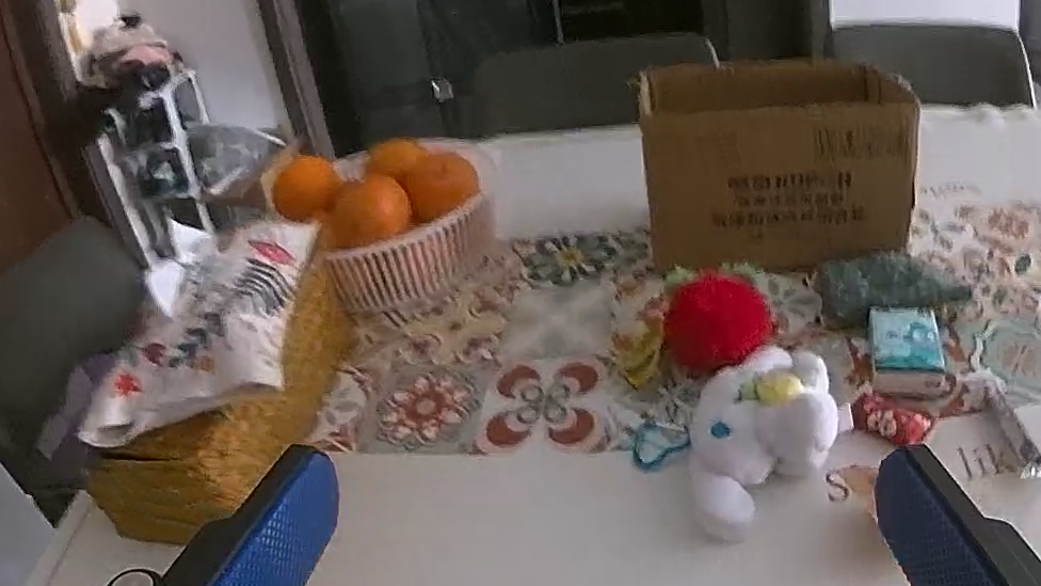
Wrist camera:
Input: If one arm comes in from the left edge of the photo and another from the right, which arm is nearer to the white plush toy at (x=758, y=434), left or right?
Output: right
Input: If the camera turned away from the white plush toy at (x=758, y=434) by mistake, from which edge of the view would the white plush toy at (x=758, y=434) leave, right or left?
Output: right
